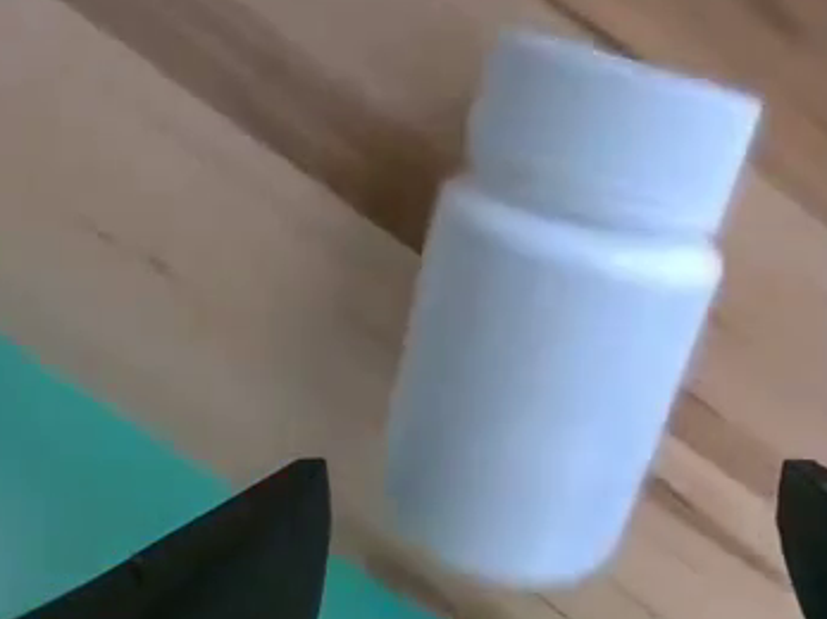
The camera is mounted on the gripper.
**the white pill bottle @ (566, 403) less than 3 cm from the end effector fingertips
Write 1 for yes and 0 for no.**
1

